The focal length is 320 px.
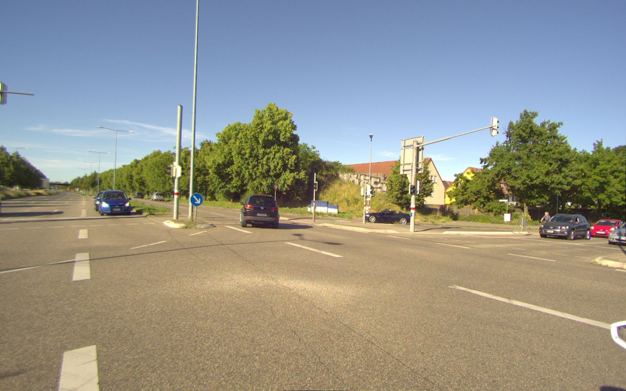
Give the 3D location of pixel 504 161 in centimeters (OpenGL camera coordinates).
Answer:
(2314, 427, -3925)

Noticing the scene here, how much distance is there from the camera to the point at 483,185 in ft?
141

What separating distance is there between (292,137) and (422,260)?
33612 millimetres

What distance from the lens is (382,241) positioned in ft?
43.1

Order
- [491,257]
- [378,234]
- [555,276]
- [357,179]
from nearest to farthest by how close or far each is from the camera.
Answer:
[555,276] → [491,257] → [378,234] → [357,179]

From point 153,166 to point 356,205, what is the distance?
50055mm

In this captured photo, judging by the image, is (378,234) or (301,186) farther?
(301,186)

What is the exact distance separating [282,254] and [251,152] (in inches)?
1223

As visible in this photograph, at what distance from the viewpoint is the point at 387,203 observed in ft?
125

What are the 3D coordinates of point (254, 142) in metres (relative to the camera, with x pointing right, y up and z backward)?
(-7.42, 6.44, -39.20)

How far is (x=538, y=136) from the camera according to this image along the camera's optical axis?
127ft

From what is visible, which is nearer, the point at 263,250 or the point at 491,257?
the point at 263,250

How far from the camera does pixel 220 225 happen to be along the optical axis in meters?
15.5

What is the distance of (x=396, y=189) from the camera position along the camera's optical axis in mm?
35723

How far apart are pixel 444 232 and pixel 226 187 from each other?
114 ft

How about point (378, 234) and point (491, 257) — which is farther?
point (378, 234)

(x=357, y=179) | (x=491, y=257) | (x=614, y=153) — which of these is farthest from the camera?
(x=614, y=153)

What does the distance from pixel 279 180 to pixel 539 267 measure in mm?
30929

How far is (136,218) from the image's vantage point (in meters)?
17.6

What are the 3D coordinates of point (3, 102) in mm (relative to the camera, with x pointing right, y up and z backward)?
(-13850, 4082, -14270)

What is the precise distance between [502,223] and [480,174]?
6249 mm

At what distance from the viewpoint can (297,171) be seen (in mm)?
39028

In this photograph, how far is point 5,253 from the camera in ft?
25.1
